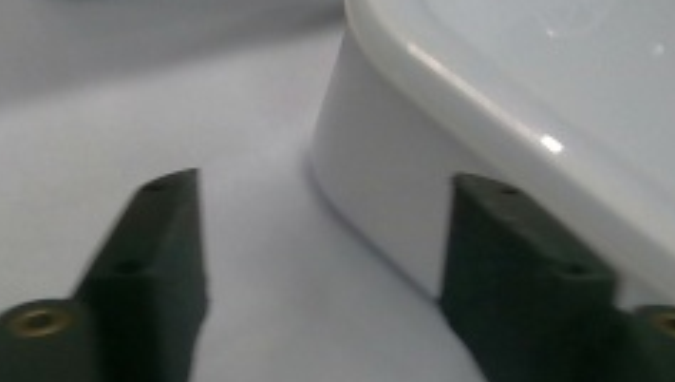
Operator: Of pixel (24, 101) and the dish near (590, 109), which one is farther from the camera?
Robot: pixel (24, 101)
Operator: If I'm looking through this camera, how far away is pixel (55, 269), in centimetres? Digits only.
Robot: 14.2
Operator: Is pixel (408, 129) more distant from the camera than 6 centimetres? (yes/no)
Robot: yes
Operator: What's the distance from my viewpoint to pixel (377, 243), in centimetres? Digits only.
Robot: 17.1
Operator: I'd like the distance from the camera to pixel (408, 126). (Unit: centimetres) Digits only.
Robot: 14.9
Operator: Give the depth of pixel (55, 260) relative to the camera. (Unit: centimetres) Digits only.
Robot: 14.4
